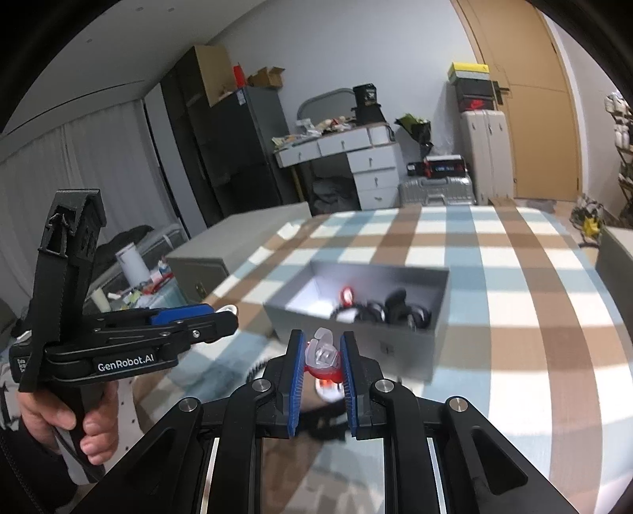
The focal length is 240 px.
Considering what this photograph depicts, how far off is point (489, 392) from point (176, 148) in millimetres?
3253

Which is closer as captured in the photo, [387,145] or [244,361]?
[244,361]

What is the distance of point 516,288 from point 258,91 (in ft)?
7.660

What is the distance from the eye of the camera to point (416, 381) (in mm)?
196

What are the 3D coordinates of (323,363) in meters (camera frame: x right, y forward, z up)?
(0.000, 0.118, -0.045)

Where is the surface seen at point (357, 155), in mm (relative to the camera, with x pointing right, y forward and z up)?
(237, 1581, 850)

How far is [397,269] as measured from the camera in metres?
0.259

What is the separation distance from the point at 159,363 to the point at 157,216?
11.227ft

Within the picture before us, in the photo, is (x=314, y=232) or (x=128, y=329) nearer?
(x=128, y=329)

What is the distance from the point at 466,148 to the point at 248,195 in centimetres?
193.4

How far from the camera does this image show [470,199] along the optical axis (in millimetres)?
1192

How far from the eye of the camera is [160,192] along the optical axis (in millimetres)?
2617

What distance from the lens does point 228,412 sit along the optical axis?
6.1cm

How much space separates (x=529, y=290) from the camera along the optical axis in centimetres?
23.3

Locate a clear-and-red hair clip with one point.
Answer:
(323, 356)

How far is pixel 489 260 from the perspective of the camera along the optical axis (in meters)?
0.314

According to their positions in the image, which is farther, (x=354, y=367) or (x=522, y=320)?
(x=522, y=320)

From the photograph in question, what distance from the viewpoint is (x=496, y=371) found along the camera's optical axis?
0.560 ft
